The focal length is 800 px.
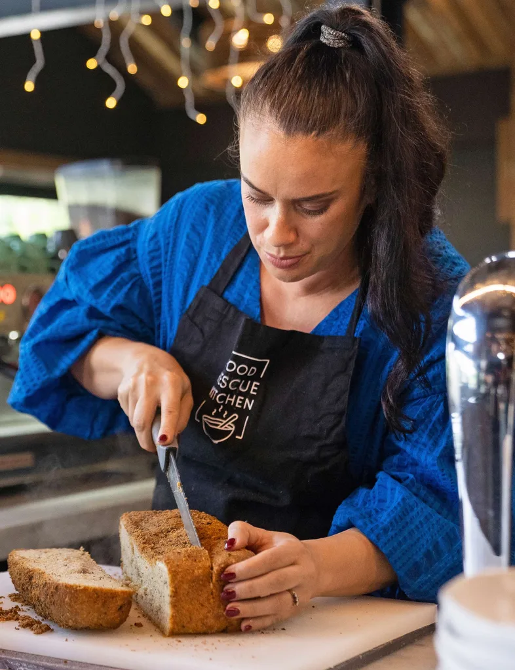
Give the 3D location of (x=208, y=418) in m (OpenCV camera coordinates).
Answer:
(-0.08, 0.14, 1.39)

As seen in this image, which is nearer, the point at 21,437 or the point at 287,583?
the point at 287,583

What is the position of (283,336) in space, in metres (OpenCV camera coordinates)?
(0.04, 0.00, 1.35)

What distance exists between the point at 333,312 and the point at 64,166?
5.91 feet

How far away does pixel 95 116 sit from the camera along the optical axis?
3150 mm

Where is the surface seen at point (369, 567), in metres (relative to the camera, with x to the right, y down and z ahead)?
(0.16, 0.33, 1.14)

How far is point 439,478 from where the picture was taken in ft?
3.84

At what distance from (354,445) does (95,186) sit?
162cm

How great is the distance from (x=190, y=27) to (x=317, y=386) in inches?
93.6

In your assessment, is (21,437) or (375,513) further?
(21,437)

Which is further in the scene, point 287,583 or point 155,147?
point 155,147

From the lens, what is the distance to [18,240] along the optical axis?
98.4 inches

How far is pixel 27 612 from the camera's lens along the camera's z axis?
3.64 feet

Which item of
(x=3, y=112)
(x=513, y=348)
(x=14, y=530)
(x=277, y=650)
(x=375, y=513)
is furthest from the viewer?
(x=3, y=112)

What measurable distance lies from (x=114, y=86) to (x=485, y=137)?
1.53 m

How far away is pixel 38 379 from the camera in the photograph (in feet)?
4.99

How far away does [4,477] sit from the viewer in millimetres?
2055

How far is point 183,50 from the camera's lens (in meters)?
3.31

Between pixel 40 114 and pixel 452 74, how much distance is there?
5.52ft

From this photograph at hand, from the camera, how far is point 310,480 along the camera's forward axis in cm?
130

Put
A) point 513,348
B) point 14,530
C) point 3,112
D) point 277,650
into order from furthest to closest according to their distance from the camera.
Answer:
point 3,112
point 14,530
point 277,650
point 513,348

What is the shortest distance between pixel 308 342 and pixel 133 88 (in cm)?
236

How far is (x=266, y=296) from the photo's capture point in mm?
1445
